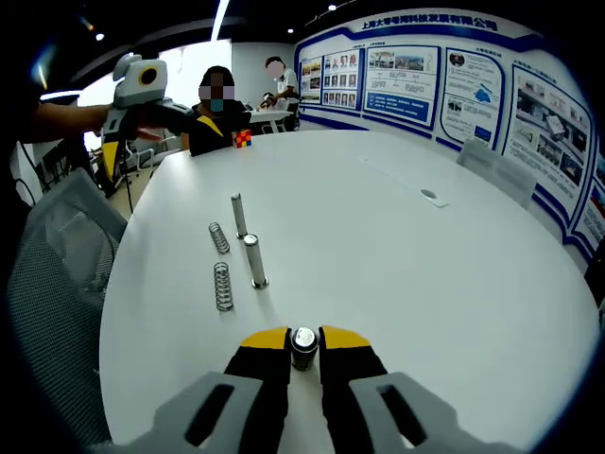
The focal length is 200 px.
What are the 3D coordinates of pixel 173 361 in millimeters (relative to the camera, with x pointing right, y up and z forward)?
(-111, -107, 114)

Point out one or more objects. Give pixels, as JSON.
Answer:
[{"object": "mesh chair", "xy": [57, 285]}]

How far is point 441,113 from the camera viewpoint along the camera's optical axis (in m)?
1.442

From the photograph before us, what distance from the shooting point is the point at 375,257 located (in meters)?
0.222

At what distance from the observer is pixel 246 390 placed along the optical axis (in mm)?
46

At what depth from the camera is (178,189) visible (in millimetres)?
362

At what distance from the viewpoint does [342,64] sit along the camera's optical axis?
2.333 meters

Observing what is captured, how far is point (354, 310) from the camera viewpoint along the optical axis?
16.9 cm

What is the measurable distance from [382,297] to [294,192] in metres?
0.232

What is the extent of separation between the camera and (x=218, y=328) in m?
0.148

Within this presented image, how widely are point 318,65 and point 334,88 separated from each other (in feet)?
2.569

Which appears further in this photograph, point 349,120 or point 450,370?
point 349,120

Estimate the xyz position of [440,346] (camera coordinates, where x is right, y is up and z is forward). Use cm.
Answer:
(12.3, -10.3, 13.1)

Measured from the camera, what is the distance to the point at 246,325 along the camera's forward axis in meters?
0.153

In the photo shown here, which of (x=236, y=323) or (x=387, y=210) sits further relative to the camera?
(x=387, y=210)

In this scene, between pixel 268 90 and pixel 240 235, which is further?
pixel 268 90

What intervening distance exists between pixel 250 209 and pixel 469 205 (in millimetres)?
478

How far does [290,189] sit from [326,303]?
0.760 feet
